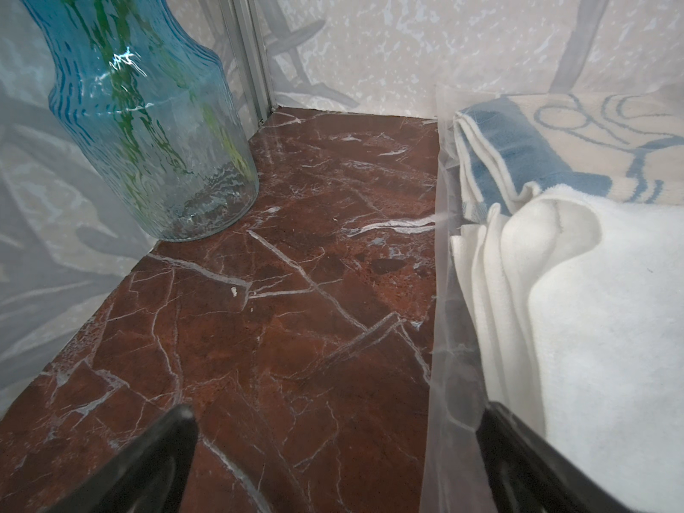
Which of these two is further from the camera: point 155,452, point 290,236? Point 290,236
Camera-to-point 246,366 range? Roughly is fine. 184 millimeters
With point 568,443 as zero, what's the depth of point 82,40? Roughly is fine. 55 millimeters
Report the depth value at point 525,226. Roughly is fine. 183 millimeters
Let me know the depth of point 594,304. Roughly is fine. 151 millimeters
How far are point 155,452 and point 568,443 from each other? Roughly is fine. 147 millimeters
